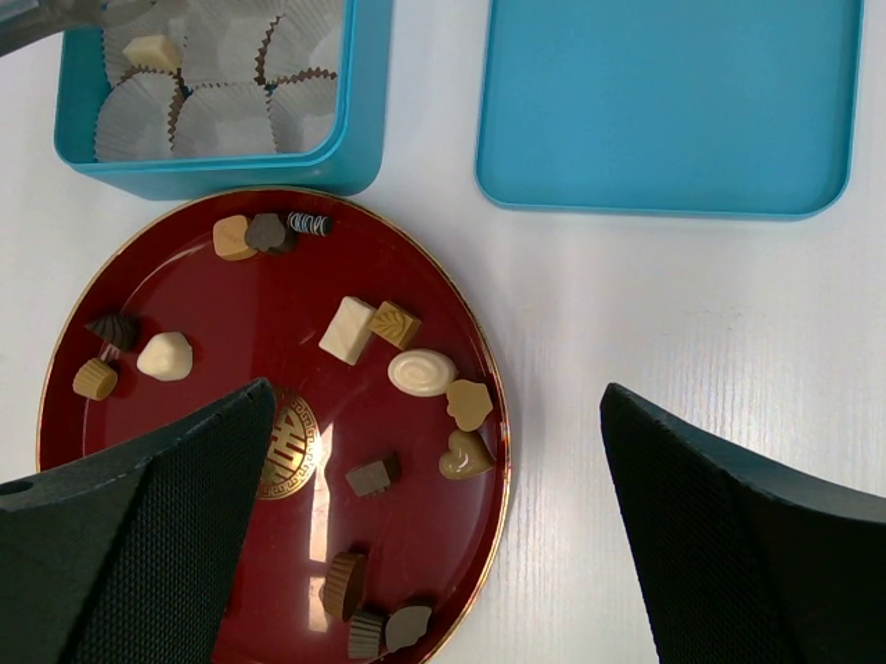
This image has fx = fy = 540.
Which direction and how far sideways to align the fingertips with the gold emblem (cm)? No need to be exact.
left by 9
how far ahead of the gripper tips is the red plate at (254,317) along its axis
Answer in cm. No need to be exact. Leave out the unit.
14
how far do the fingers have to go forward to get to the teal box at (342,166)
Answer in cm. No need to be exact. Leave out the unit.
18
pointing line of jaws within 3.3 centimetres of the teal box
Yes or no?
no
In the direction the gripper is pointing, how far off is the gold emblem (cm)? No need to be exact. Leave out the unit.
6
